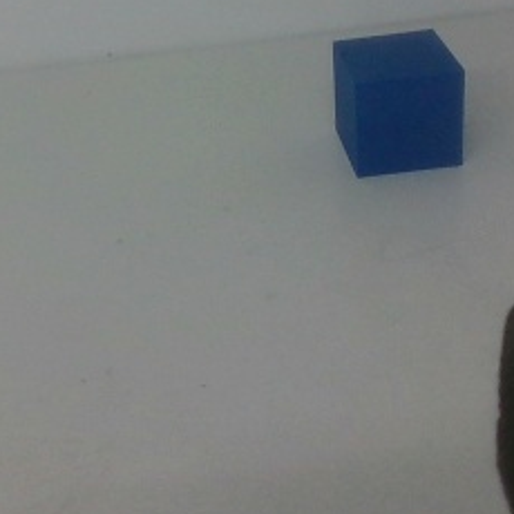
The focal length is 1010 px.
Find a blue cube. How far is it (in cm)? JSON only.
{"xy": [401, 77], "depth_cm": 46.2}
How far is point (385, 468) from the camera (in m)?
0.33
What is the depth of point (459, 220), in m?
0.45
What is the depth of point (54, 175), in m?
0.54
